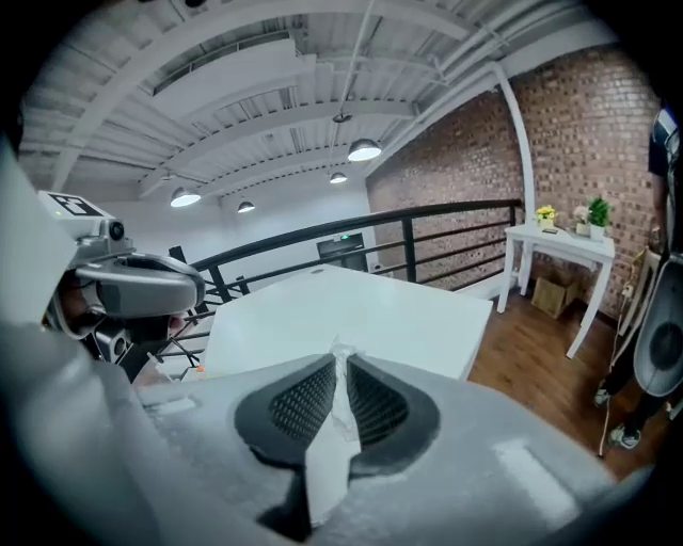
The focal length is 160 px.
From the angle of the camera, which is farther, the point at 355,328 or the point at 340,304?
the point at 340,304

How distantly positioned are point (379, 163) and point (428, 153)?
207.5 centimetres

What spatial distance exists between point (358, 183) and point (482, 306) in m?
6.060

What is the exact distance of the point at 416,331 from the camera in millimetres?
297

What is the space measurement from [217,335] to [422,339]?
1.878 ft

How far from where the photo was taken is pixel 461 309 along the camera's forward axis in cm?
31.0

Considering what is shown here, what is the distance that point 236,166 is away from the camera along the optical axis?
3187 mm

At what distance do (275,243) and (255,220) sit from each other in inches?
211.77

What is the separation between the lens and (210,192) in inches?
136.88

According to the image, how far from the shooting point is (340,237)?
6.212m

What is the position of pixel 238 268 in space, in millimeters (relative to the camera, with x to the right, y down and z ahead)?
(-3652, -244, 5106)

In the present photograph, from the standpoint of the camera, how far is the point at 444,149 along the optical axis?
1.929m

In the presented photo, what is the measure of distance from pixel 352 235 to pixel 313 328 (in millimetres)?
6123

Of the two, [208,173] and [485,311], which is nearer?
[485,311]

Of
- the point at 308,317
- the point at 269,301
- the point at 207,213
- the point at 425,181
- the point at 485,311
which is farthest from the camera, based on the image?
the point at 207,213

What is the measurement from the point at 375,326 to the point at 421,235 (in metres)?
3.583

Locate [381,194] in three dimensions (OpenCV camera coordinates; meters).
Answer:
(1.206, -2.507, 4.652)

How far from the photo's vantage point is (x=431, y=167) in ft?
7.764

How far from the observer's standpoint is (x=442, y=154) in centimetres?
200.9

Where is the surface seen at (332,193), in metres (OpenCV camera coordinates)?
(-0.361, -2.878, 5.334)

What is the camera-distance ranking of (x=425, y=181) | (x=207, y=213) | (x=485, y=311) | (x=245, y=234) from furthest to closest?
(x=245, y=234), (x=207, y=213), (x=425, y=181), (x=485, y=311)

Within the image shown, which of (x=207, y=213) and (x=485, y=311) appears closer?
(x=485, y=311)

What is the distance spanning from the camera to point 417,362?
232 millimetres
